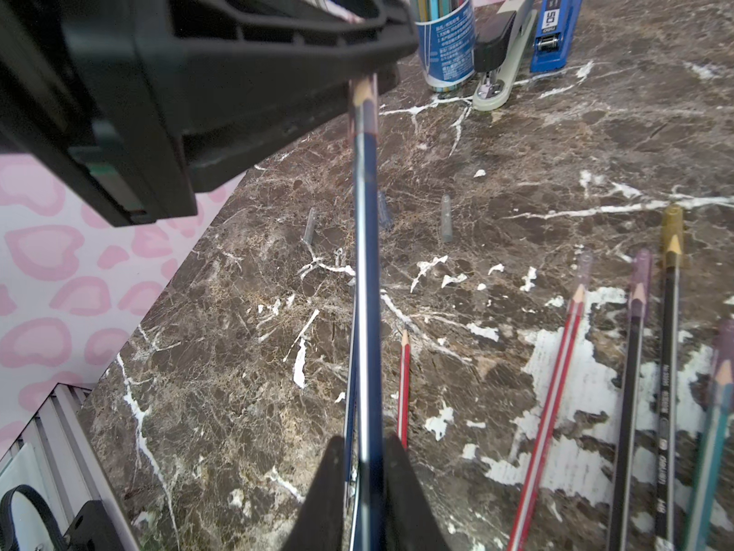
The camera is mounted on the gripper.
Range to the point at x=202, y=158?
Approx. 8.4cm.
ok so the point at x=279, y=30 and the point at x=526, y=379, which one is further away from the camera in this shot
The point at x=526, y=379.
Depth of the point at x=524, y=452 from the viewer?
Approx. 18.8cm.
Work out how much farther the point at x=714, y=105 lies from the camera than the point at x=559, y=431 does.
Approx. 5.5cm.
